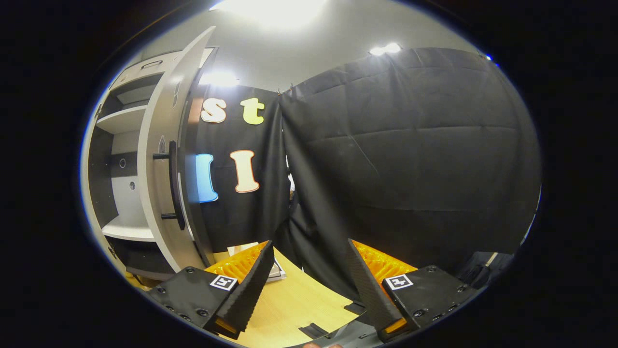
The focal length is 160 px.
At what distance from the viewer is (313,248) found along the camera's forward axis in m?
1.01

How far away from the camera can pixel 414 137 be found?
0.52m

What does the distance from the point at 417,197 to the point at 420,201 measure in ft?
0.07

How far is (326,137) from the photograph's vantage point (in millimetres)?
843

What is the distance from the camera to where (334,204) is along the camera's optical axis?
0.86 m

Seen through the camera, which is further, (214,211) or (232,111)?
(232,111)

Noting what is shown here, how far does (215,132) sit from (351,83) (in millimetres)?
899

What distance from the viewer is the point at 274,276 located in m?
0.54

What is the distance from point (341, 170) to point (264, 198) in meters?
0.60

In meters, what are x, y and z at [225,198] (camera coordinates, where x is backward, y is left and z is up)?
(-0.840, 0.527, -0.145)

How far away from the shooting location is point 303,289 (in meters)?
0.51

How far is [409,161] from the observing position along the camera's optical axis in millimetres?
545

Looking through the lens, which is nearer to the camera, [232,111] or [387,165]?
[387,165]

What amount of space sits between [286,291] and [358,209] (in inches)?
22.39

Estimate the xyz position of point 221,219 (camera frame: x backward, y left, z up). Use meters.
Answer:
(-0.802, 0.548, -0.290)

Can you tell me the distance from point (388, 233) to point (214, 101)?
4.597ft

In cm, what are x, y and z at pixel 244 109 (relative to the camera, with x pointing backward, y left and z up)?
(-99.5, 50.8, 59.0)

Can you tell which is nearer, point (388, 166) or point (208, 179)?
point (388, 166)

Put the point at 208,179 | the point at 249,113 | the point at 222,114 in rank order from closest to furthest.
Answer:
the point at 208,179
the point at 222,114
the point at 249,113

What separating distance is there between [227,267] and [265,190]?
1023 millimetres

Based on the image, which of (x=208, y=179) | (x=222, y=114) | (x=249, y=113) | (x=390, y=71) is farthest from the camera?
(x=249, y=113)

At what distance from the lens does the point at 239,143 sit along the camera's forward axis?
3.136 ft

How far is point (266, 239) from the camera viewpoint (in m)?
1.02
